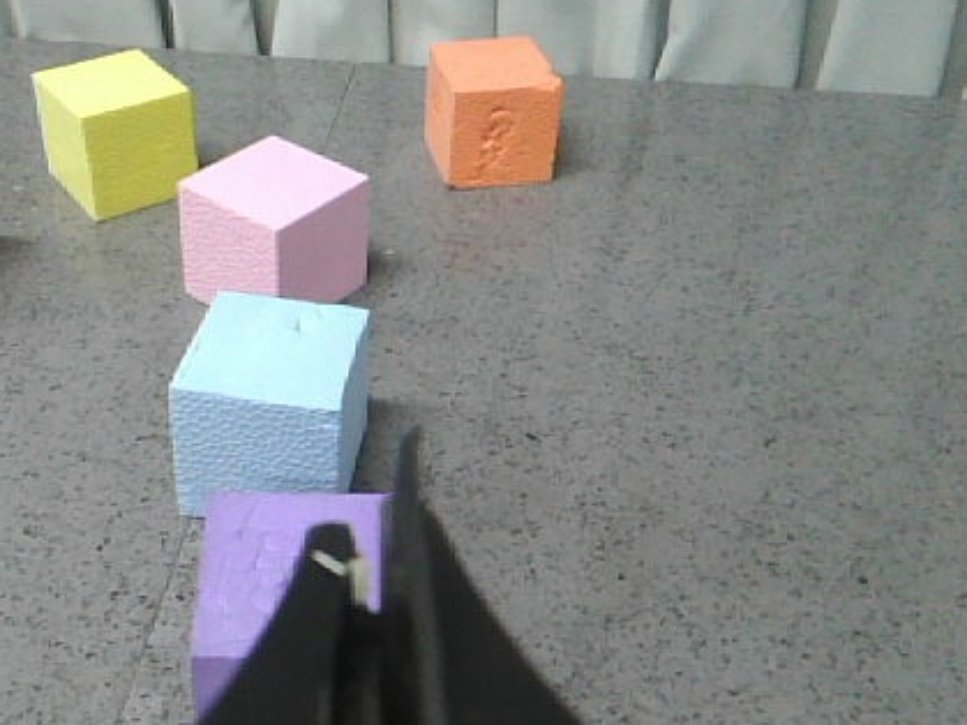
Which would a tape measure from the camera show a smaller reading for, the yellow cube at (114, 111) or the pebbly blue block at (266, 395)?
the pebbly blue block

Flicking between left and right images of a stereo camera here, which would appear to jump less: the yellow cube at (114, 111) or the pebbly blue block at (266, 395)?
the yellow cube

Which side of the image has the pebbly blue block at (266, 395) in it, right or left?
left

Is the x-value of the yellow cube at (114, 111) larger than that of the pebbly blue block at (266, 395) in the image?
no

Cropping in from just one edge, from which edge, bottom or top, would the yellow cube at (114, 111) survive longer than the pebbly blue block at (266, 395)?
bottom

